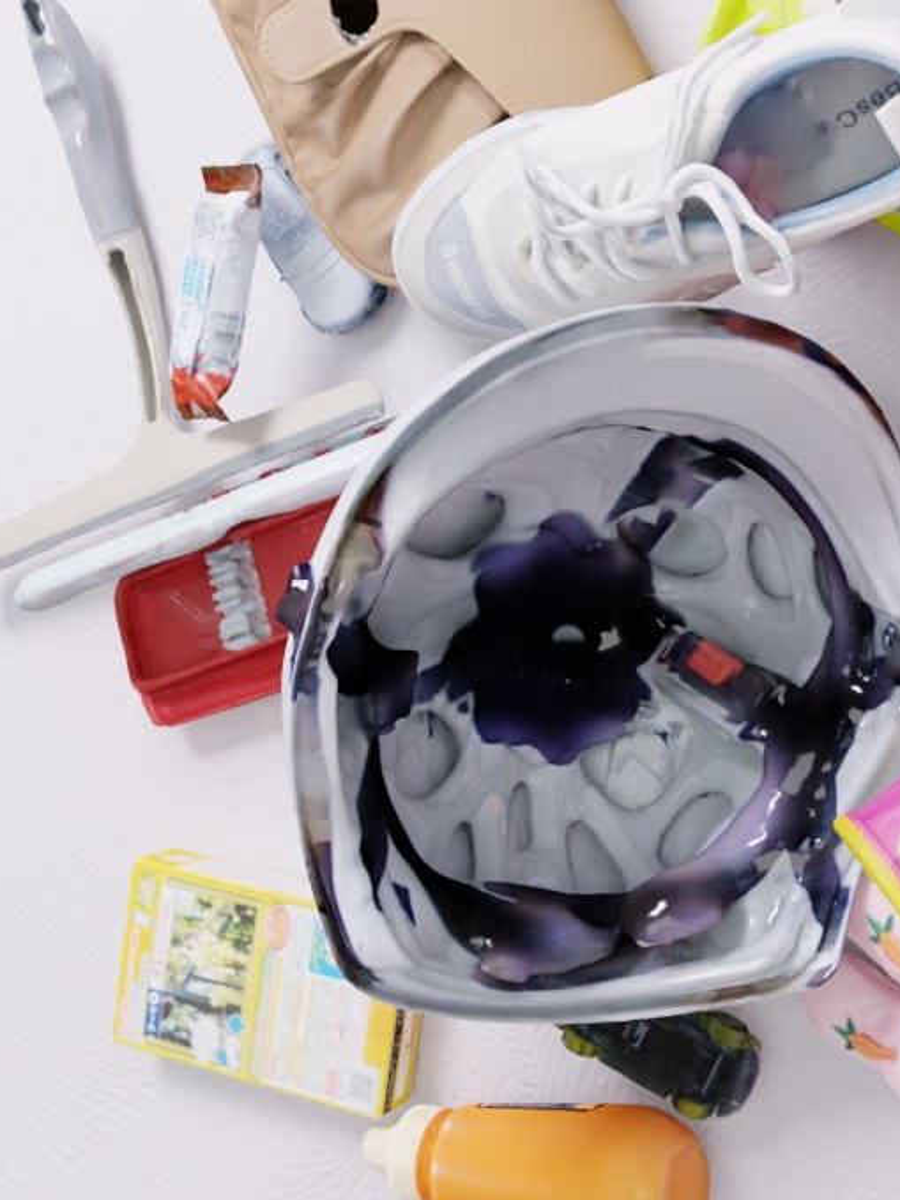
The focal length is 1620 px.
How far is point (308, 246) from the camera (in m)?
0.677
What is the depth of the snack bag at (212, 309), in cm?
65.9
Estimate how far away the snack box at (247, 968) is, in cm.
71.3
